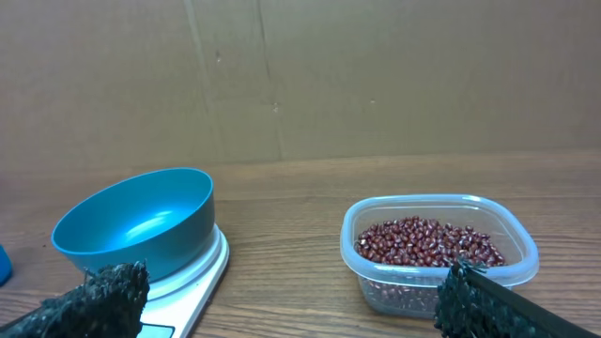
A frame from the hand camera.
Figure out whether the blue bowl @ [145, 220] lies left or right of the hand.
Left.
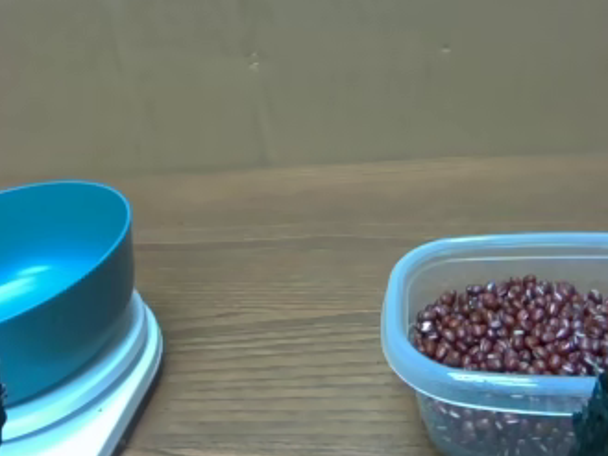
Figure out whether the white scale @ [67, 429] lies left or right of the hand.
Left.
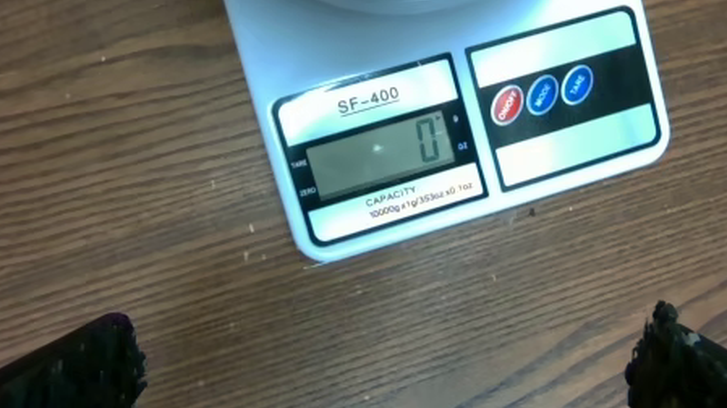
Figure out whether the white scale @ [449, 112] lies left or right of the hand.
Right.
